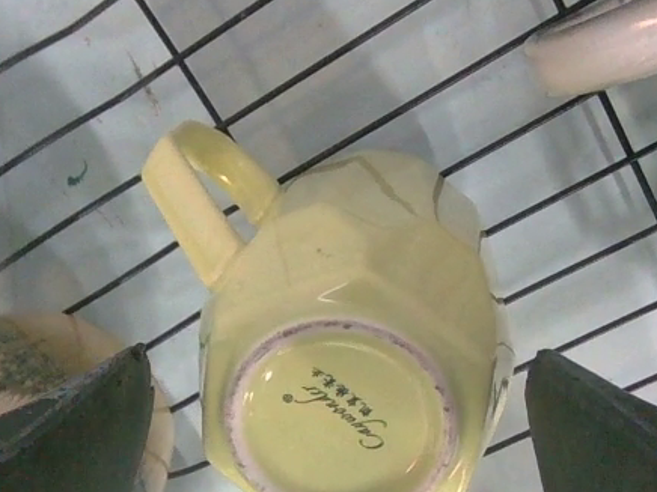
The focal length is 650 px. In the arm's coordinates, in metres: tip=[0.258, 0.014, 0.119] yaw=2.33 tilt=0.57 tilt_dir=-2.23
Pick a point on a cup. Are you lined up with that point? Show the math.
Cup: pixel (354, 358)
Spot straight below the gripper: (337, 361)
Error right in the image: about 0.006 m
Error up in the image: about 0.012 m
Image right, in the arm's axes = (cos(yaw), sin(yaw)) = (cos(2.33), sin(2.33)) = (-0.688, 0.725)
Image up, in the arm's axes = (-sin(yaw), cos(yaw)) = (-0.725, -0.688)
Move = error right * image right + error up * image up = 0.006 * (-0.688, 0.725) + 0.012 * (-0.725, -0.688) = (-0.013, -0.004) m
Goal = tip + move = (0.258, 0.014) + (-0.013, -0.004) = (0.245, 0.010) m
Length of the move = sqrt((-0.013)^2 + (-0.004)^2) = 0.014 m
Lined up (within 0.02 m)? 0.014 < 0.02, so yes
